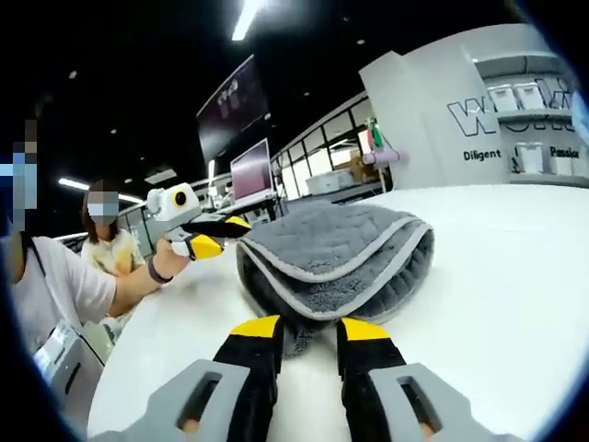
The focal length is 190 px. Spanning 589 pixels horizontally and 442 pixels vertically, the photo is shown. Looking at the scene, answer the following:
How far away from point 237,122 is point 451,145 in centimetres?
240.4

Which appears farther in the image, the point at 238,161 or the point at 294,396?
the point at 238,161

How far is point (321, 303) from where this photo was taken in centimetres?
12.5

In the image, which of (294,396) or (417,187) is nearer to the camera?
(294,396)

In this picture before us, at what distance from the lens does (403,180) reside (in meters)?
2.38

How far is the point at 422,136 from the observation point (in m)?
1.96

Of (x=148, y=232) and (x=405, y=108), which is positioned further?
(x=148, y=232)

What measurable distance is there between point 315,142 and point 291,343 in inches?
208.83

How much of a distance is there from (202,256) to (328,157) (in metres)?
4.90

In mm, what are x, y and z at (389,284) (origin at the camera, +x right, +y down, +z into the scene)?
(78, 50, 167)

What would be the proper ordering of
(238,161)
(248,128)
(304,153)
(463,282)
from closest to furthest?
(463,282) → (248,128) → (238,161) → (304,153)

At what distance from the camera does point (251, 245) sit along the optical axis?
0.18 m

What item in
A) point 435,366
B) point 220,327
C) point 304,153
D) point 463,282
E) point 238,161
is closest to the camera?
point 435,366

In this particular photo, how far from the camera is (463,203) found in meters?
0.40

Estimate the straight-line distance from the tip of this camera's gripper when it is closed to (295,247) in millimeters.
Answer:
59

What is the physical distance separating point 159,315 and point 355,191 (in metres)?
2.42

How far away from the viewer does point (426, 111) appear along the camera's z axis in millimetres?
1793

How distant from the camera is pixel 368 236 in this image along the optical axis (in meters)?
0.16

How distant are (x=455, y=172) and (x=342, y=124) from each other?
9.230ft

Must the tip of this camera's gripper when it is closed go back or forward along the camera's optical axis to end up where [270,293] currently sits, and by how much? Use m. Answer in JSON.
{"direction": "forward", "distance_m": 0.055}

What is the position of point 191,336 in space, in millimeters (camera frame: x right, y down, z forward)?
(-129, 119, 167)

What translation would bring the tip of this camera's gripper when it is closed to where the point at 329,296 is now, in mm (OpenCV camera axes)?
(4, -10, 0)

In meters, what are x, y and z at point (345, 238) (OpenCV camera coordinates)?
(0.034, 0.007, 0.167)

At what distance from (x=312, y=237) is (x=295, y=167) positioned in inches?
235.52

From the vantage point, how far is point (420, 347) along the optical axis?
9.9 centimetres

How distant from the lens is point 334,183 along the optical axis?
2348 mm

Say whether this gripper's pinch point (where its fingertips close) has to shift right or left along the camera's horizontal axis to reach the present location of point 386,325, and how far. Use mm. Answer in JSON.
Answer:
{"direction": "right", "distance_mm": 53}
